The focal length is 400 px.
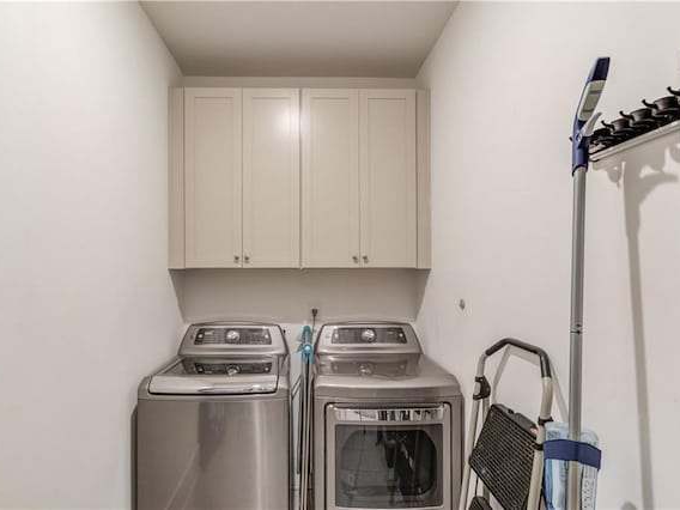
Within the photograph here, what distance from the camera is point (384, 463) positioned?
1.80 m

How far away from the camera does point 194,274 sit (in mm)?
2451

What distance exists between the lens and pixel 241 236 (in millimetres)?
2199

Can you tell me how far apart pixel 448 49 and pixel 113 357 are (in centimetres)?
199

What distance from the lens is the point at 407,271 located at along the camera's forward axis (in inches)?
101

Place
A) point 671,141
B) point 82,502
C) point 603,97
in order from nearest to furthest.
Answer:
point 671,141
point 603,97
point 82,502

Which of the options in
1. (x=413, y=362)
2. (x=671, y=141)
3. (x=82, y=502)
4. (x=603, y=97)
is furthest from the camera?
(x=413, y=362)

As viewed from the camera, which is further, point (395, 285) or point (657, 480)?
point (395, 285)

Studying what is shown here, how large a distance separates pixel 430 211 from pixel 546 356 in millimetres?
1214

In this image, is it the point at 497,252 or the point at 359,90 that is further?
the point at 359,90

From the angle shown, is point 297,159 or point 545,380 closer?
point 545,380

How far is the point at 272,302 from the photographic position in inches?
97.7

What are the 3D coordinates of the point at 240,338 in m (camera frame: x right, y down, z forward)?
(-0.58, 0.48, 2.33)

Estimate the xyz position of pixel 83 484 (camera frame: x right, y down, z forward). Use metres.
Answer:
(-0.84, 0.75, 1.30)

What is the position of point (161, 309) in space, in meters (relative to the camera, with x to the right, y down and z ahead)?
(-0.91, 0.28, 2.03)

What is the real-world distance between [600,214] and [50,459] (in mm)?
1610

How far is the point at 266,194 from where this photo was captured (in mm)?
2204

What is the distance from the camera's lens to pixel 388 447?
1784 mm

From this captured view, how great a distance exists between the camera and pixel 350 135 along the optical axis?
2.23m

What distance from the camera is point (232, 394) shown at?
169cm

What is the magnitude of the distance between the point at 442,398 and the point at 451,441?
7.7 inches

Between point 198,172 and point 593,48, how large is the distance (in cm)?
183

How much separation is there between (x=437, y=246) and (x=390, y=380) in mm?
745
